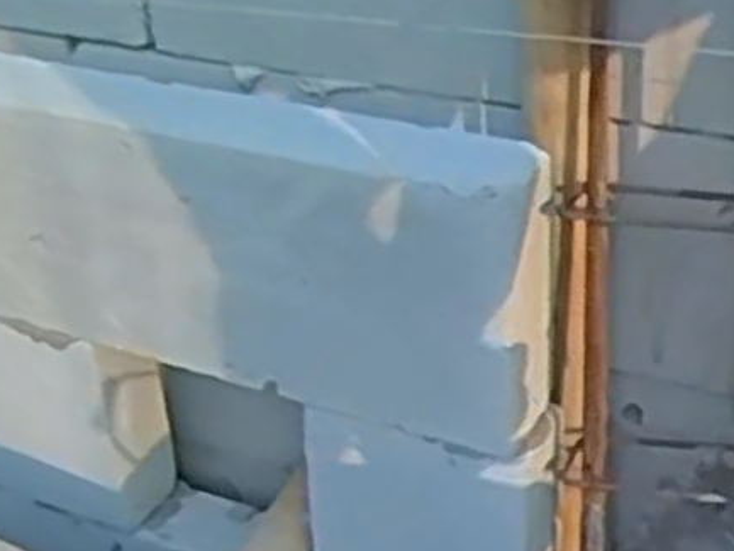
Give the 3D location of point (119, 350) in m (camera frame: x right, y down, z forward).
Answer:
(-0.200, 0.060, 1.069)

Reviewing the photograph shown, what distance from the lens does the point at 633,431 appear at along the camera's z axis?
988 mm

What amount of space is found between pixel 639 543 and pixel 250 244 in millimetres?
407

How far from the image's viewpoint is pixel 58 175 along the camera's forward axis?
3.281ft

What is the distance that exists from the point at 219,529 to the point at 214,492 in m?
0.05

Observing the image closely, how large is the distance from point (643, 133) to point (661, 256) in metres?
0.09

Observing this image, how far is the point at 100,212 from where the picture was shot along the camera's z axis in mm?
1001

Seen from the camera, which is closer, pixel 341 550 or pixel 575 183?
pixel 575 183

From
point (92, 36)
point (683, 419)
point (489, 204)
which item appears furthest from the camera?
point (92, 36)

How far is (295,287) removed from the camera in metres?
0.89

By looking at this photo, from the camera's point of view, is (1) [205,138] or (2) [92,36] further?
(2) [92,36]

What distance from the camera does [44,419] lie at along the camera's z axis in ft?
3.76

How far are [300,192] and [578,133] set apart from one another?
18.3 cm

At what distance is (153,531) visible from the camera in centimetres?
117.4

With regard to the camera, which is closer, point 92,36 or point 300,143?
point 300,143

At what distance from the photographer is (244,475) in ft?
4.03

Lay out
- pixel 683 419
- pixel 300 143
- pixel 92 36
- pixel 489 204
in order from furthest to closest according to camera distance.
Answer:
pixel 92 36 > pixel 683 419 > pixel 300 143 > pixel 489 204

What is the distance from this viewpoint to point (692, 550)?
1025 mm

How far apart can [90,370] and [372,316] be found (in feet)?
1.06

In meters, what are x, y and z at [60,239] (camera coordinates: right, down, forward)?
(-0.236, -0.027, 1.024)

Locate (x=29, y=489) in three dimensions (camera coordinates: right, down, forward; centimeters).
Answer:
(-31.0, 19.6, 121.2)

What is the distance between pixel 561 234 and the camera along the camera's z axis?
867mm

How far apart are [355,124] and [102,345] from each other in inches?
12.10
